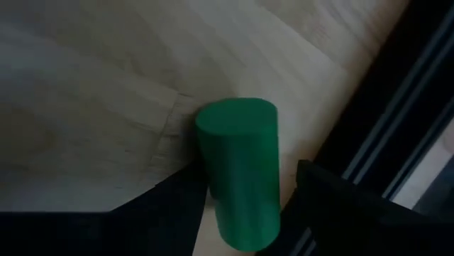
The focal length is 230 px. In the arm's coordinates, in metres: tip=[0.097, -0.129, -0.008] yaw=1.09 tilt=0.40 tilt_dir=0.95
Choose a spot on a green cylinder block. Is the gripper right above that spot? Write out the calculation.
Green cylinder block: at (237, 121)
Going straight down, the gripper lands at: (250, 167)
Offset right in the image ~ -0.014 m
Offset up in the image ~ 0.031 m
Image right, in the arm's axes = (cos(yaw), sin(yaw)) = (cos(1.09), sin(1.09)) = (0.462, 0.887)
Image up, in the arm's axes = (-sin(yaw), cos(yaw)) = (-0.887, 0.462)
Move = offset right * image right + offset up * image up = -0.014 * (0.462, 0.887) + 0.031 * (-0.887, 0.462) = (-0.034, 0.002) m
New position = tip + move = (0.097, -0.129) + (-0.034, 0.002) = (0.063, -0.127) m
Distance to move = sqrt((-0.034)**2 + 0.002**2) = 0.034 m
Lined up (within 0.02 m)? 0.034 >= 0.02, so no
